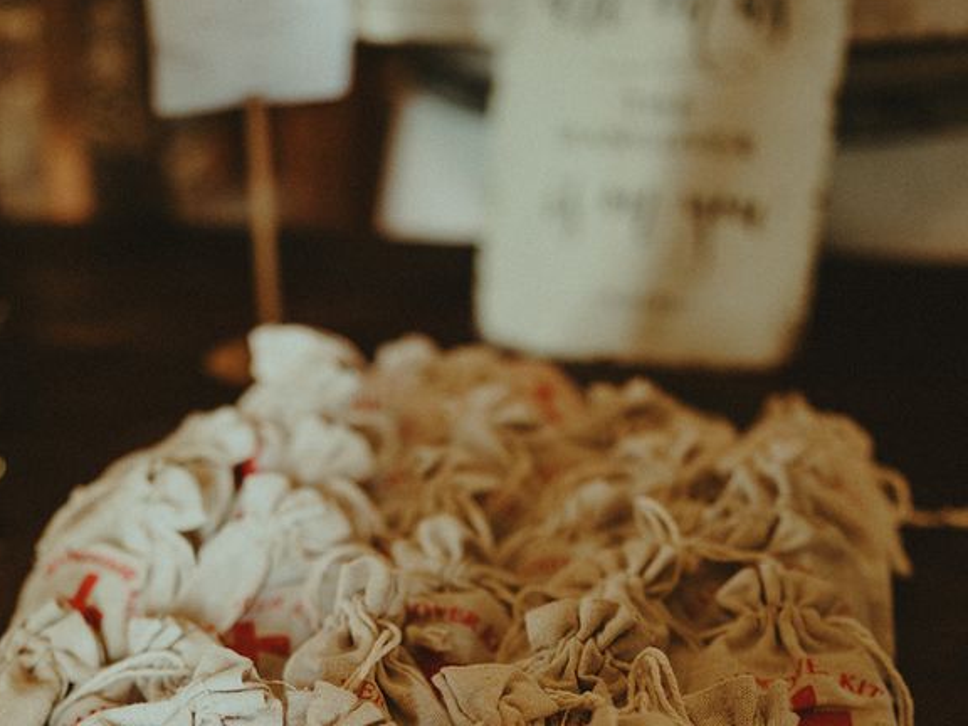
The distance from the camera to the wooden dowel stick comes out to 39.6 in.
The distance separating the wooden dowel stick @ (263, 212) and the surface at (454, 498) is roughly 11.7 in.
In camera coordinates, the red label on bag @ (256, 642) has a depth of 28.5 in.
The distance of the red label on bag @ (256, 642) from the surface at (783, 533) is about 10.4 in.
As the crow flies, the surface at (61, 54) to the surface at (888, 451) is 29.3 in.
